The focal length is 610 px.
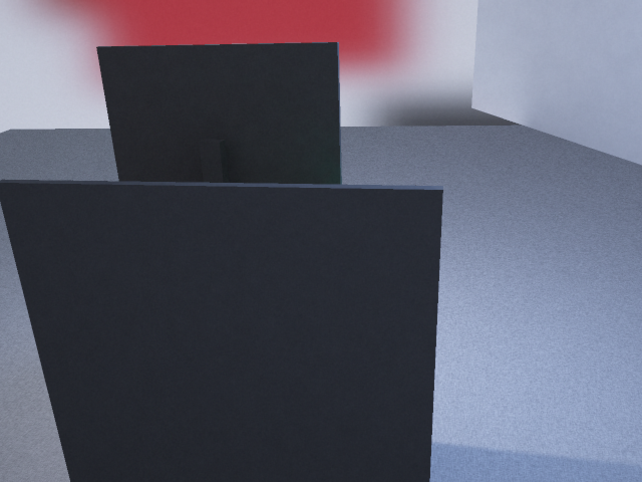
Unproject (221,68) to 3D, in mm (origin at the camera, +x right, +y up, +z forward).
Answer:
(-219, 377, 1333)

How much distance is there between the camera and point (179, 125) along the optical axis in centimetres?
143.0

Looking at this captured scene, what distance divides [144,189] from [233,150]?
1.178 feet

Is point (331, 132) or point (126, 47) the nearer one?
point (331, 132)

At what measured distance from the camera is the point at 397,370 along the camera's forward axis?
1136 millimetres

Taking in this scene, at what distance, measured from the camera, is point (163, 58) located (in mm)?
1378

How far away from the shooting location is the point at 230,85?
134.0 cm

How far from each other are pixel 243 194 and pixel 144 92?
548 millimetres

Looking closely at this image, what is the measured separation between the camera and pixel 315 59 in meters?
1.246

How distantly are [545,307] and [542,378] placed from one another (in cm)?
54.2

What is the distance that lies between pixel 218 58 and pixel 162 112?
0.210 meters

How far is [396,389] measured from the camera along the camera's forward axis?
1153 mm

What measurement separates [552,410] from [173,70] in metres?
1.648

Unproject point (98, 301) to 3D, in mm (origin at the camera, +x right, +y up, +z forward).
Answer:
(-443, -121, 1196)

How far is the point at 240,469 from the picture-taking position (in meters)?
1.304

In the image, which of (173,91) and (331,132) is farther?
(173,91)

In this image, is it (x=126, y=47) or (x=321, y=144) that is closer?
(x=321, y=144)

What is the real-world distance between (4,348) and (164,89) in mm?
1724

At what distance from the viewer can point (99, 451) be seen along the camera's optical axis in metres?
1.361

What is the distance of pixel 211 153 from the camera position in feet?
4.574

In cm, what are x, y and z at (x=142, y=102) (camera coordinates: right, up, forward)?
(-42.7, 33.1, 144.5)
